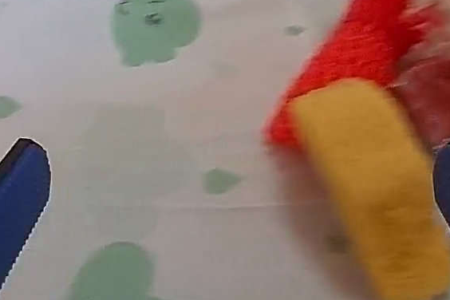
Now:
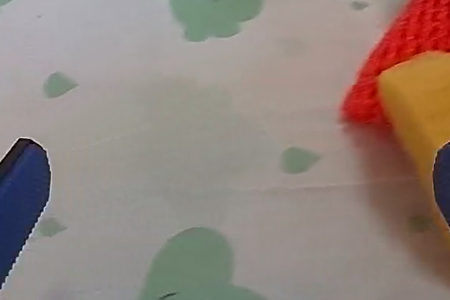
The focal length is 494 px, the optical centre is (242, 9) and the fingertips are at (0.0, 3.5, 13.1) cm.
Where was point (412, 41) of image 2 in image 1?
[334, 67]
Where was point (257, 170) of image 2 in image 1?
[181, 189]
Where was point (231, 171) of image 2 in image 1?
[157, 190]
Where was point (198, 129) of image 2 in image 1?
[128, 150]
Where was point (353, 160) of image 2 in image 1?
[274, 182]
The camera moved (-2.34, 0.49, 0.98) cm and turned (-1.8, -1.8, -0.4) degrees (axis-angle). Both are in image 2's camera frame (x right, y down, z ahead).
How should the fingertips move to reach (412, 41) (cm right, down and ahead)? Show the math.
Same point in image 1: (334, 67)
Lens distortion: too large to triangulate
Depth ≈ 17.6 cm
Right of the camera ≈ 6.3 cm
Down from the camera ≈ 1.2 cm
Offset = (right, down, depth) − fingertips = (6.3, 1.2, 17.6) − (0.0, 3.5, 13.1) = (6.3, -2.3, 4.5) cm
Is that point where the fingertips would close? no
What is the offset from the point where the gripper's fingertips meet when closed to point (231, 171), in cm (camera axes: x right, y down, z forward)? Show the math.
Same point in image 1: (157, 190)
Lens distortion: too large to triangulate
Depth ≈ 16.8 cm
Right of the camera ≈ -0.4 cm
Down from the camera ≈ 5.7 cm
Offset = (right, down, depth) − fingertips = (-0.4, 5.7, 16.8) − (0.0, 3.5, 13.1) = (-0.4, 2.2, 3.7) cm
Is that point where the fingertips would close? no
